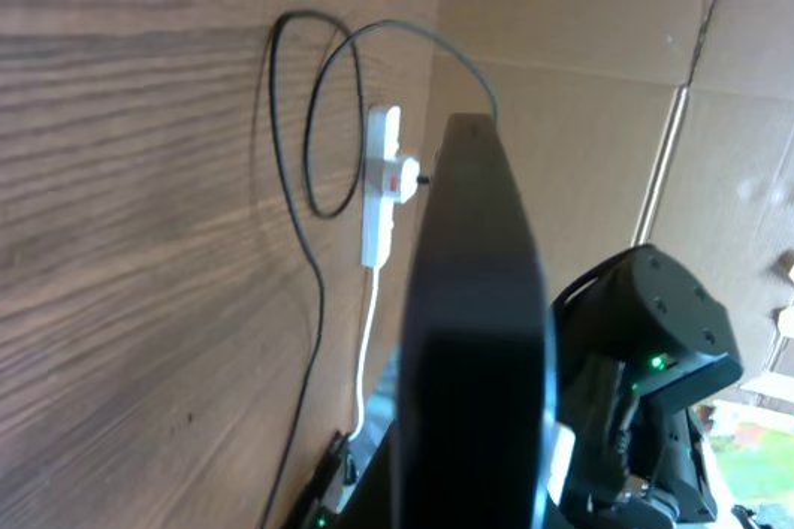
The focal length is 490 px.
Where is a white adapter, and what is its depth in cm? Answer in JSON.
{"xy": [392, 171], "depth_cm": 57.7}
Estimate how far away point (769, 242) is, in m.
0.891
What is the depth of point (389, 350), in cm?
95.1
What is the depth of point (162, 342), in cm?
27.3
